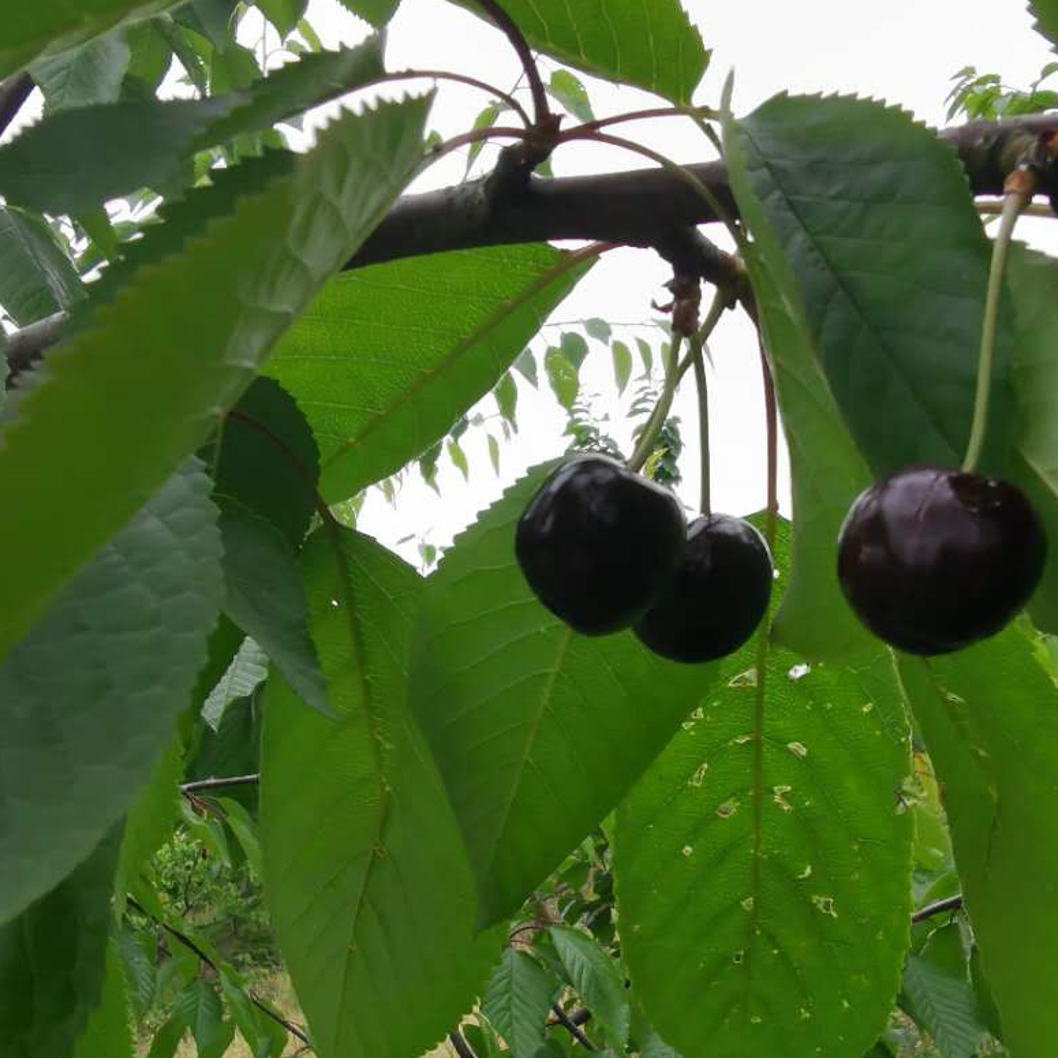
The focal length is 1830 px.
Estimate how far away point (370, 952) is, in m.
0.28
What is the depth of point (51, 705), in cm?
16.6
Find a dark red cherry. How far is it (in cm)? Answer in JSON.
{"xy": [939, 557], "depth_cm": 19.4}
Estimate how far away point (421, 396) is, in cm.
29.0
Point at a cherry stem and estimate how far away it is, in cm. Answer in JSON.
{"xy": [993, 307], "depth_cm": 19.6}
